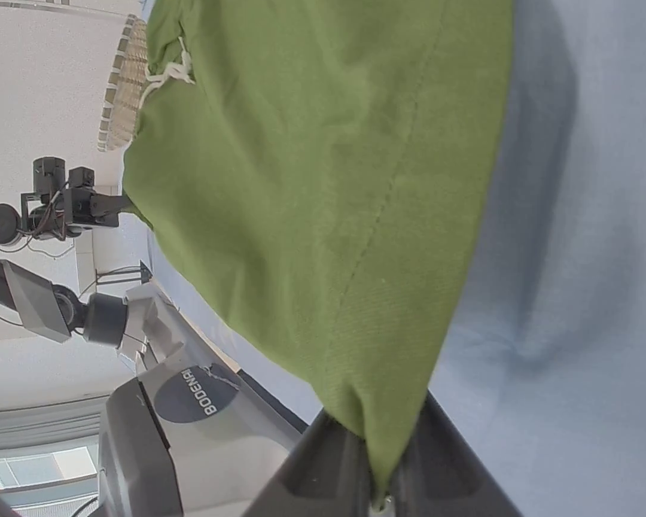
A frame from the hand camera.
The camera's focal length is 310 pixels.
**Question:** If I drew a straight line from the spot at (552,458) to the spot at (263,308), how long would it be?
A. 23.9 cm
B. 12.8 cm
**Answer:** B

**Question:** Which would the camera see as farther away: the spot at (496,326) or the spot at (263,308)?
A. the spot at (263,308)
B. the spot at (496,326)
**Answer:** A

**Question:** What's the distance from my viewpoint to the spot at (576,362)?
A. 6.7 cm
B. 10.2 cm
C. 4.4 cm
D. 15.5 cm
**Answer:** A

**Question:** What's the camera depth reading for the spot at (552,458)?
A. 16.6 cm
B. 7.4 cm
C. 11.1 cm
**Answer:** B

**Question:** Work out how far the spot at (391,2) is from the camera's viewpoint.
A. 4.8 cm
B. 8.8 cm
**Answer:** B

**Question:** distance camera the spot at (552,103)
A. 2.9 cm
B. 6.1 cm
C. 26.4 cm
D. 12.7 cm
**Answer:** B

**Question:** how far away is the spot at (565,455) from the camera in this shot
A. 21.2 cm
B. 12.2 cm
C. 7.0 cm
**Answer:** C

